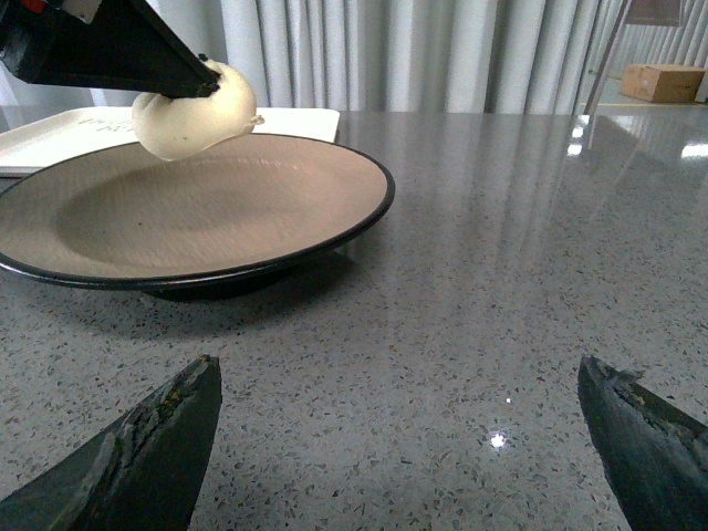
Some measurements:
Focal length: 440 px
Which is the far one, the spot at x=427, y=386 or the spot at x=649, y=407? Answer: I'd go with the spot at x=427, y=386.
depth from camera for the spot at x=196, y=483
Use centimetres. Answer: Around 9.5 cm.
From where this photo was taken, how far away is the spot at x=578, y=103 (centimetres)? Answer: It's 68.9 cm away.
